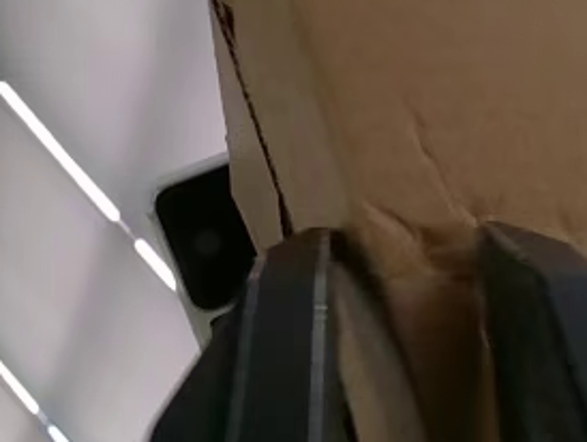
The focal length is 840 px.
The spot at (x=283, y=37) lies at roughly one hundred sixteen millimetres from the camera.
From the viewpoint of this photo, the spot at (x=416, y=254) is one hundred one millimetres away.
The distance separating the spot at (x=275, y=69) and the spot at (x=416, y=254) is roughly thirty-eight millimetres.
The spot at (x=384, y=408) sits ninety-eight millimetres from the camera.
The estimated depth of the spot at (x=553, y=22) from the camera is one hundred thirty-three millimetres.
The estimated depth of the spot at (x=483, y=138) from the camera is one hundred fifteen millimetres.
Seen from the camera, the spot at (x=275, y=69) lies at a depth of one hundred twenty-two millimetres.
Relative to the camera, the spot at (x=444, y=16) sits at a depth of one hundred twenty-three millimetres.
